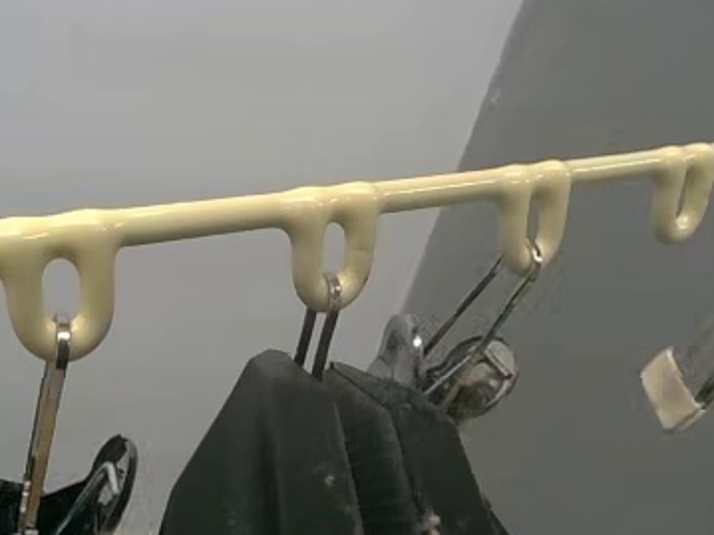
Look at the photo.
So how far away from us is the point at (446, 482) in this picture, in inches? 2.9 inches
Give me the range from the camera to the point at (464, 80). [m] 0.956 metres
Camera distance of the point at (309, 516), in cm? 6.5 centimetres
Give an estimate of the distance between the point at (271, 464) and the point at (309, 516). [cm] 0.7 centimetres
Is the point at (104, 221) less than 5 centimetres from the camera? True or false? False
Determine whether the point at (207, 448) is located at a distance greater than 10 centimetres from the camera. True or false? False
